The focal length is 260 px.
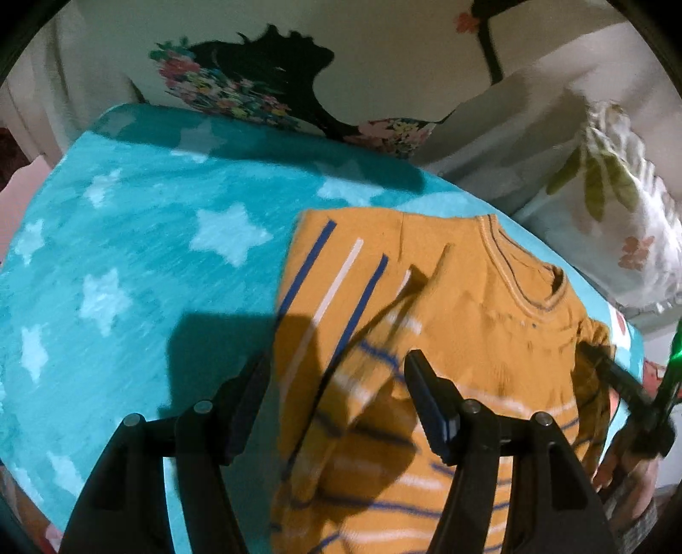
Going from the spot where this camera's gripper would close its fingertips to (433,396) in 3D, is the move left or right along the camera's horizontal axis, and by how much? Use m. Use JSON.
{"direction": "right", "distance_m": 0.033}

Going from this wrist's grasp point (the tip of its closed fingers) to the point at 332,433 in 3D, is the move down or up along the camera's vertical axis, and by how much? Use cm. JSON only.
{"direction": "down", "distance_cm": 4.1}

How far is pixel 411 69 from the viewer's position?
0.11m

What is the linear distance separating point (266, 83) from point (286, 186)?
85 millimetres

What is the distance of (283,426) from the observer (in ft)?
0.42

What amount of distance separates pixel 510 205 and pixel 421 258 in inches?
8.03

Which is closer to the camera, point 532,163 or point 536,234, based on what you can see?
point 532,163

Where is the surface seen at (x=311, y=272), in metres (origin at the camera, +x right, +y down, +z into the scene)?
(-0.016, -0.007, 0.159)

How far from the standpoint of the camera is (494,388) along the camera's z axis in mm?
147

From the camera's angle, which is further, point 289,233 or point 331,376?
point 289,233

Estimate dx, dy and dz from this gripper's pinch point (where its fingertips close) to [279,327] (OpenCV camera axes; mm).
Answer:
(-35, -9, 20)

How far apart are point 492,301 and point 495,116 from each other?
186mm

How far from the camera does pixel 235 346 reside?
0.15 meters

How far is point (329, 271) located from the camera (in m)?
0.16

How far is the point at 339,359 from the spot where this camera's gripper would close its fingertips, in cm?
1.9

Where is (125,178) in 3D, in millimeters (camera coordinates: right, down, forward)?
(-193, -95, 163)

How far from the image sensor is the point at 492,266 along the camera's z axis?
0.20m

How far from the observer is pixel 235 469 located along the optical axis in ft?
0.40

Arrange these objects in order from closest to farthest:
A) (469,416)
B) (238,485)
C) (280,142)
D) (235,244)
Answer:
(469,416), (238,485), (235,244), (280,142)

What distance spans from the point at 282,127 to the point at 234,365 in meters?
0.20

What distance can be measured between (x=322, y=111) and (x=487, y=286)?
0.19 m

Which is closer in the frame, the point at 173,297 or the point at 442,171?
the point at 173,297

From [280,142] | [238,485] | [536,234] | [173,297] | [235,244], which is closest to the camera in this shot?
[238,485]

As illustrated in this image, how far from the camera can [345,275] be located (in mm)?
162

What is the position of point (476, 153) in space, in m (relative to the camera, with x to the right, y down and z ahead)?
(0.160, -0.151, 0.245)

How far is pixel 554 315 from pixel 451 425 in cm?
24.4

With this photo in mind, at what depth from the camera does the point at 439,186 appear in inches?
9.29
